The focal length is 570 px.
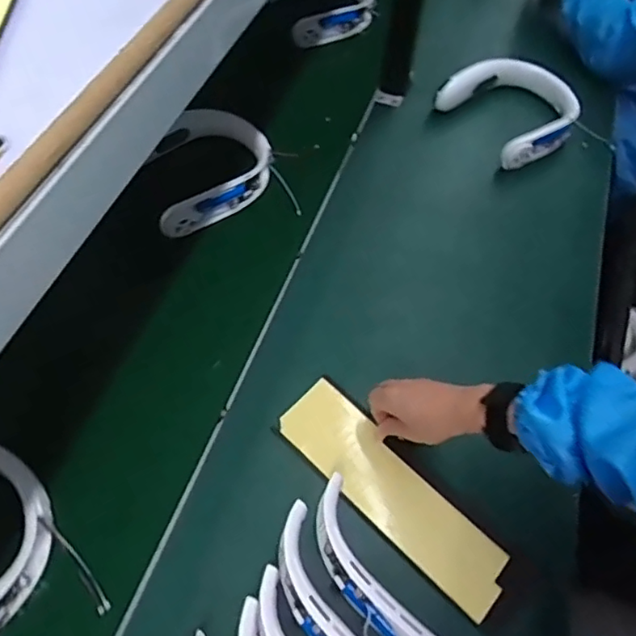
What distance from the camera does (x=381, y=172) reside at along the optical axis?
866mm

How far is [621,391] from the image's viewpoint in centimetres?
42.3

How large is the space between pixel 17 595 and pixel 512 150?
84.2cm

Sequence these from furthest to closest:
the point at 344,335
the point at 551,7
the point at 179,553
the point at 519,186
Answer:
the point at 551,7, the point at 519,186, the point at 344,335, the point at 179,553

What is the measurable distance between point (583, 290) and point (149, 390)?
61.5cm

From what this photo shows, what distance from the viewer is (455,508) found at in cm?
61.5

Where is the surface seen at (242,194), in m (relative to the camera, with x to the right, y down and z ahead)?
(-0.107, -0.175, 0.806)

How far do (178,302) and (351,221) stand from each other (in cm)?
26.9

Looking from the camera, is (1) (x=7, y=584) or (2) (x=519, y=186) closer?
(1) (x=7, y=584)

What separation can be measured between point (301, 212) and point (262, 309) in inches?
6.59

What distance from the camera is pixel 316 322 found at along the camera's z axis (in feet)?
2.38

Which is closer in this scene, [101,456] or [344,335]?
[101,456]

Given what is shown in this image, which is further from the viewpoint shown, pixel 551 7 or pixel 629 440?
pixel 551 7

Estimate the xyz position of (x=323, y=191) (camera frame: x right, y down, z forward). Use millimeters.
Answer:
(9, -194, 867)

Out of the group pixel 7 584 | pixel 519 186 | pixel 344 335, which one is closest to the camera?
pixel 7 584

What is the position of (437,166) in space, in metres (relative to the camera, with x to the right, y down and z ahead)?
(0.186, -0.237, 0.878)

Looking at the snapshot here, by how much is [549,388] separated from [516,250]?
44.1 cm

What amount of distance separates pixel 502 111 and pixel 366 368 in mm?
543

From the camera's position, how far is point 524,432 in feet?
1.54

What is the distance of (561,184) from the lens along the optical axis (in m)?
0.89

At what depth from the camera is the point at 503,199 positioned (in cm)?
88.8

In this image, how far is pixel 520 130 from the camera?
3.015 feet

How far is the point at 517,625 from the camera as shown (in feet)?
1.84
